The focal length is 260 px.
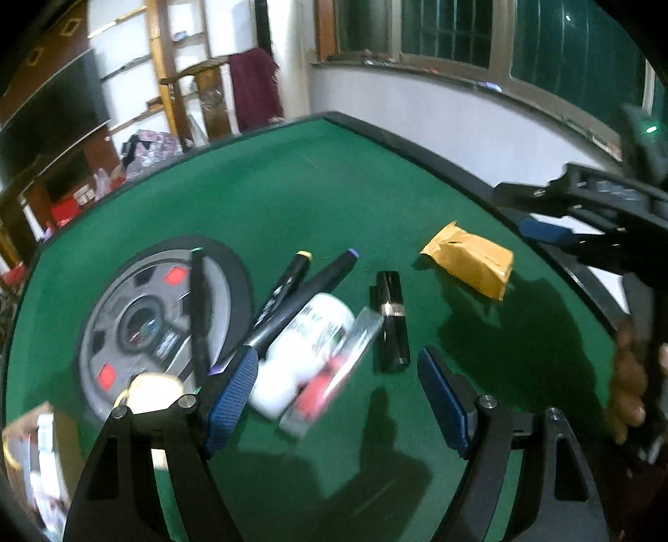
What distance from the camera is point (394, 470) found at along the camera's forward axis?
125 mm

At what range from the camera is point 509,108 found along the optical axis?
63.2 centimetres

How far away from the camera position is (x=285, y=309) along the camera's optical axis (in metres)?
0.176

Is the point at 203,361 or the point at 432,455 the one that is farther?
the point at 203,361

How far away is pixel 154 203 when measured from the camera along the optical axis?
1.103ft

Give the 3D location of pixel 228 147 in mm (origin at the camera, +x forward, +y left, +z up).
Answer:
(449, 216, 283)

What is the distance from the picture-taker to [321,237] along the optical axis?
0.837 feet

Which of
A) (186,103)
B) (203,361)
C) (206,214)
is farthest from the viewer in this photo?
(186,103)

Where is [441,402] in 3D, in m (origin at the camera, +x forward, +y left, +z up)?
(0.081, -0.040, -0.043)

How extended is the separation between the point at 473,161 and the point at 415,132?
0.359 metres

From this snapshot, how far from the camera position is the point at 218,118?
860mm

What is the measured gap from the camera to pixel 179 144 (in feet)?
4.350

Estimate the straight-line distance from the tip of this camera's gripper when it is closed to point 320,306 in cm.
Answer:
3.9

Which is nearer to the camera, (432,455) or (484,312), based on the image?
(432,455)

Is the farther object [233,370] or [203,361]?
[203,361]

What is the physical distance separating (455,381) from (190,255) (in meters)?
0.268

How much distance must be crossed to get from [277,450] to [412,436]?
0.283ft

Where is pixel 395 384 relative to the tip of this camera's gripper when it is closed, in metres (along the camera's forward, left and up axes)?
(0.030, -0.043, -0.033)

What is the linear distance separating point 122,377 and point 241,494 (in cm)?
14.7

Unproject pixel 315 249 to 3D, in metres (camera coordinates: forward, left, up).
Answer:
(0.245, 0.016, 0.033)

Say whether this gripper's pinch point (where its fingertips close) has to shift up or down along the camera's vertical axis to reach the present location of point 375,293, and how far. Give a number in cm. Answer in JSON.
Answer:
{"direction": "up", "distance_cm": 2.7}

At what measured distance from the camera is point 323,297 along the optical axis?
0.170 metres

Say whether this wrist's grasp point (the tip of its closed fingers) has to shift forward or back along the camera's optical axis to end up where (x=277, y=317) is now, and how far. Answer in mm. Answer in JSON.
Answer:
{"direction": "forward", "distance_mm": 40}

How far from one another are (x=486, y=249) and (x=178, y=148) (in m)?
1.815

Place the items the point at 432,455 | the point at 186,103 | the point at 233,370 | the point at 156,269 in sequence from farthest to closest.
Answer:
the point at 186,103 → the point at 156,269 → the point at 432,455 → the point at 233,370

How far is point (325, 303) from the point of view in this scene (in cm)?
16.5

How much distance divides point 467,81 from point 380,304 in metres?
1.126
